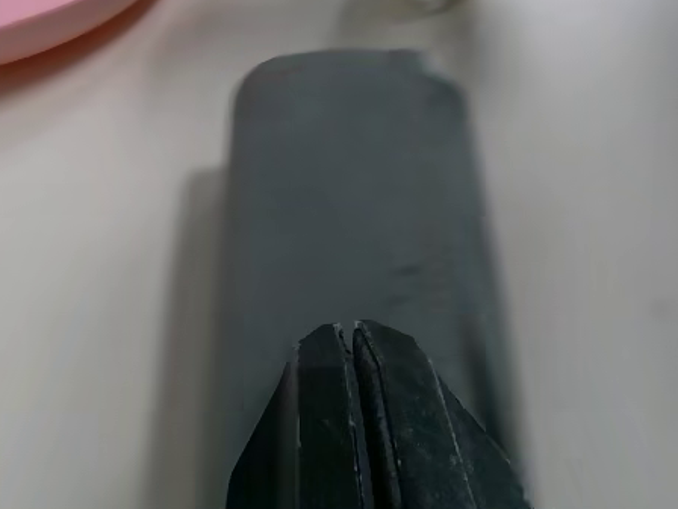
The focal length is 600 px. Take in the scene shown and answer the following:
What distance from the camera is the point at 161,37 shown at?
221 mm

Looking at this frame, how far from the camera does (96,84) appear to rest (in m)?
0.21

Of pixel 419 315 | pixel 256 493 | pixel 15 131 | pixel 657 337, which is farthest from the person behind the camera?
pixel 15 131

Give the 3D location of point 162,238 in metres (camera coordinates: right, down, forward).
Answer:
(-0.051, -0.005, 0.170)

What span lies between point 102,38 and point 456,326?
0.600ft

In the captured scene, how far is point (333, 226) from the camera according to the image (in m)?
0.12

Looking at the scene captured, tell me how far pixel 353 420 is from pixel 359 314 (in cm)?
3.8

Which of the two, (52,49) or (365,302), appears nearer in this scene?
(365,302)

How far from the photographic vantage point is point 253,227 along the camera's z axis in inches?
4.56

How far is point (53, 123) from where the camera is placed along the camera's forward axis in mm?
196

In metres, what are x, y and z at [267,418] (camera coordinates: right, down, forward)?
(-0.008, 0.019, 0.069)

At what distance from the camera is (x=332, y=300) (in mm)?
106

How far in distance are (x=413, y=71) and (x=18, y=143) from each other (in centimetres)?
13.2

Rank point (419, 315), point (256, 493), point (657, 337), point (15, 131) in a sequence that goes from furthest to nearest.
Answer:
1. point (15, 131)
2. point (657, 337)
3. point (419, 315)
4. point (256, 493)

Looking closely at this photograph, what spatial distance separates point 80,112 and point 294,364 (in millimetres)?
160

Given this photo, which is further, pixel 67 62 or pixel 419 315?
pixel 67 62

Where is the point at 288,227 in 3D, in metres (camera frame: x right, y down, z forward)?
(-0.010, -0.005, 0.115)

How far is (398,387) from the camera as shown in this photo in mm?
71

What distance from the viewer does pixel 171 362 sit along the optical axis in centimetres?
14.8

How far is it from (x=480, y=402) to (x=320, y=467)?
0.163 ft

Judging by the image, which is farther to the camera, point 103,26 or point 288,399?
point 103,26

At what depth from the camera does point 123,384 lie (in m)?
0.14
